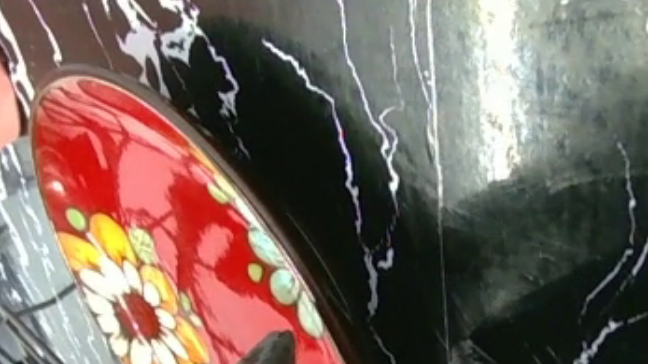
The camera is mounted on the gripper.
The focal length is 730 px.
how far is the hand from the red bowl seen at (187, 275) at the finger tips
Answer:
Approximately 9.0 cm.
